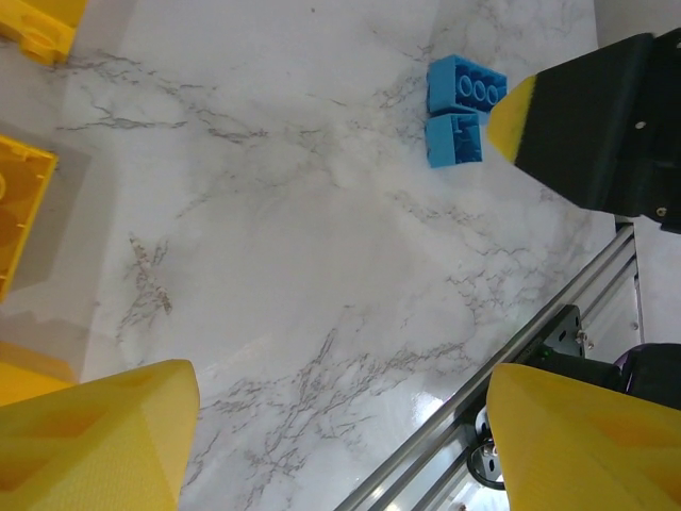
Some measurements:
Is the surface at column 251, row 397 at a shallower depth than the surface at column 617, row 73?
no

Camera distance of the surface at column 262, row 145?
In this image, the depth of the surface at column 262, row 145 is roughly 20.0 cm.

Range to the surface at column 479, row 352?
From where the picture was taken, the surface at column 479, row 352 is about 32.6 cm away.

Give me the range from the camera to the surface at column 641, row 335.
In this image, the depth of the surface at column 641, row 335 is roughly 59.1 cm.

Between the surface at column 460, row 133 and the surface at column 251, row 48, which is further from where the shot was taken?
For the surface at column 251, row 48 versus the surface at column 460, row 133, the deeper object is the surface at column 460, row 133.

